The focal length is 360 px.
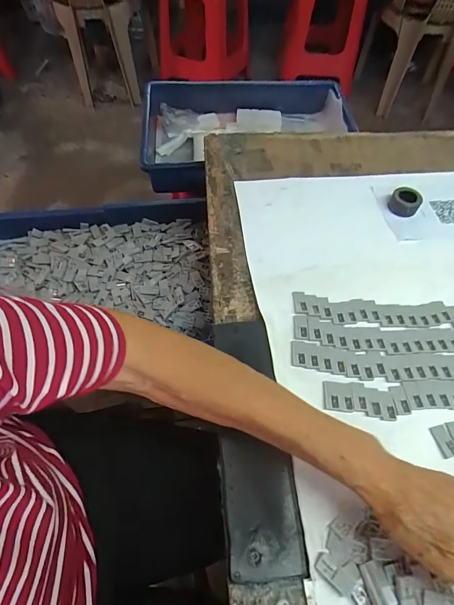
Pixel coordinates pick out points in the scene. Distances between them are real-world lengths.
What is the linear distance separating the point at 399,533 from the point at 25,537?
0.843 ft

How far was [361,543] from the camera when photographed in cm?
27.7

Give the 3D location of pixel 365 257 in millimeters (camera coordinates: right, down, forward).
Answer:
(172, -56, 442)

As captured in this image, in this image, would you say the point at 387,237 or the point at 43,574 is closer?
the point at 43,574

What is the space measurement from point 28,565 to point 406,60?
2.120 m

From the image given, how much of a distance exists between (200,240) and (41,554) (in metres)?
0.474

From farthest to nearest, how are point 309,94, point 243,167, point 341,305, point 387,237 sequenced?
point 309,94 > point 243,167 > point 387,237 > point 341,305

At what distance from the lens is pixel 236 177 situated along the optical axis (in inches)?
20.24

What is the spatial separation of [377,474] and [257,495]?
0.099 m

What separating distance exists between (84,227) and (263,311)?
16.15 inches

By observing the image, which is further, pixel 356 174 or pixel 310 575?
pixel 356 174

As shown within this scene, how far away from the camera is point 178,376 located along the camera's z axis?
258mm

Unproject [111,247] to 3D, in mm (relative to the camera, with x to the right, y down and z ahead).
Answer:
(-197, -94, 606)

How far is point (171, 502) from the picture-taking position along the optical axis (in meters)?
0.402

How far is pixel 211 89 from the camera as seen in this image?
83.8 centimetres

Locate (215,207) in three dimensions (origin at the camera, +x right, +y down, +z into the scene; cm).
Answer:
(-1.5, -12.7, 47.7)

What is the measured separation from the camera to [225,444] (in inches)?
11.93

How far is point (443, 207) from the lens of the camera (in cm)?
49.4

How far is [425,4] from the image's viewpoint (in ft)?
4.715

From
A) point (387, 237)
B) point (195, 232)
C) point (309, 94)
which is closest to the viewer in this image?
point (387, 237)

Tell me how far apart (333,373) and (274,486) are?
12.2 centimetres

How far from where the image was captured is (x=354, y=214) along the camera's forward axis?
0.480 metres

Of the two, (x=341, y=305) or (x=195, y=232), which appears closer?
(x=341, y=305)
